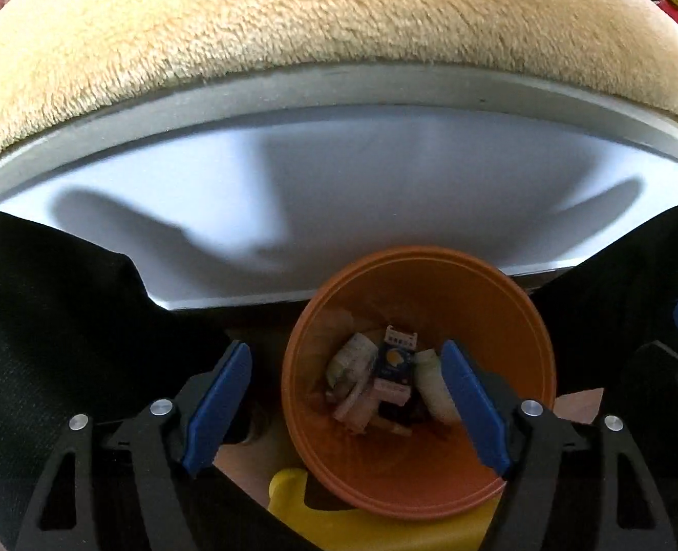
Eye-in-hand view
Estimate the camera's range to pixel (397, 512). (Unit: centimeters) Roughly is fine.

19

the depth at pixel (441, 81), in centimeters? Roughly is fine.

10

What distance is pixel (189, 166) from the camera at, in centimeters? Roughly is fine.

16

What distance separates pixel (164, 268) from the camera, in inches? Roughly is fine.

12

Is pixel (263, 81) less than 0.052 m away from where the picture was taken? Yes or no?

No

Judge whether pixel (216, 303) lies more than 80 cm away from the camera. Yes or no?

No

